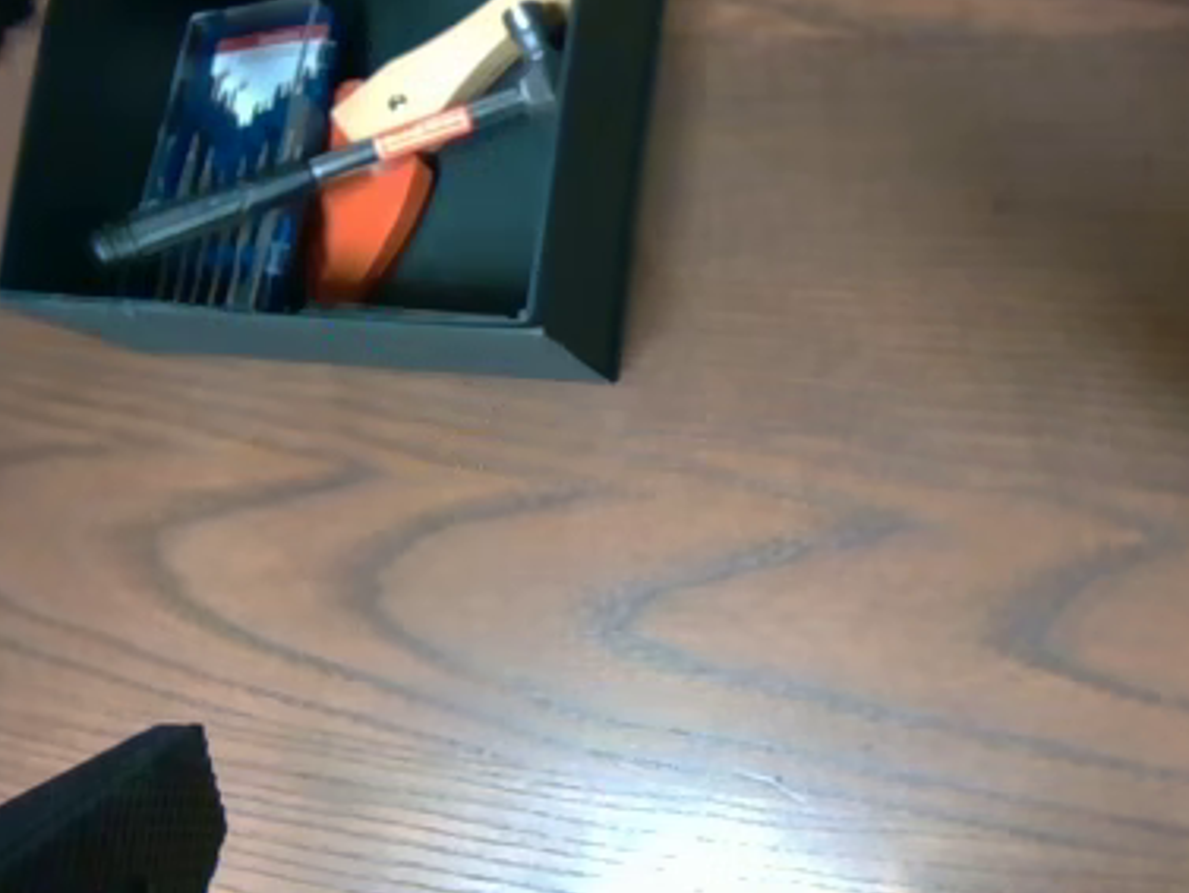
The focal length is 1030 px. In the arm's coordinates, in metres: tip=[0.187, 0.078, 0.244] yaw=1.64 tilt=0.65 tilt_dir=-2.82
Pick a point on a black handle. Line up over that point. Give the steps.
Black handle: at (190, 219)
Where the gripper would land: (840, 695)
Gap right in the picture ≈ -0.233 m
Gap up in the picture ≈ 0.167 m
Picture right, in the arm's axes = (cos(yaw), sin(yaw)) = (cos(1.64), sin(1.64)) = (-0.069, 0.998)
Picture up, in the arm's axes = (-sin(yaw), cos(yaw)) = (-0.998, -0.069)
Move = gap right · picture right + gap up · picture up = -0.233 · (-0.069, 0.998) + 0.167 · (-0.998, -0.069) = (-0.151, -0.244) m
Goal = tip + move = (0.187, 0.078) + (-0.151, -0.244) = (0.036, -0.166) m
Length of the move = √((-0.151)² + (-0.244)²) = 0.287 m
Lined up before the move (within 0.02 m)? 0.287 ≥ 0.02, so no
